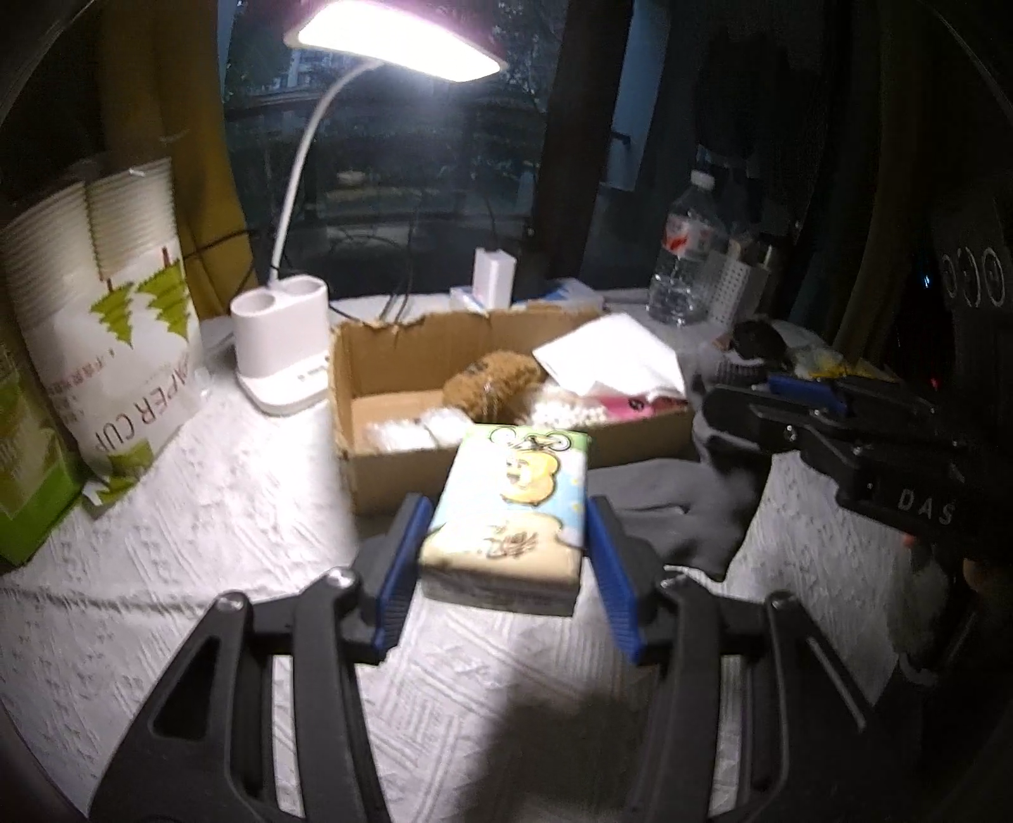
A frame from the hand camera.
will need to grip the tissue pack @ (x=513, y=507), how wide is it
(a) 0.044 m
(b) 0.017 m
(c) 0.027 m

a

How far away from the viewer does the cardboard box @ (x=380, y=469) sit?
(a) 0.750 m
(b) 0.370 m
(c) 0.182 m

c

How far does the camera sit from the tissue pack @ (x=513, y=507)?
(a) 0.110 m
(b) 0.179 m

a

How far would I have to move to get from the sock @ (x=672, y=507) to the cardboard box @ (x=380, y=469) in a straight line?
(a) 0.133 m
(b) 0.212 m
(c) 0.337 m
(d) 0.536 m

a

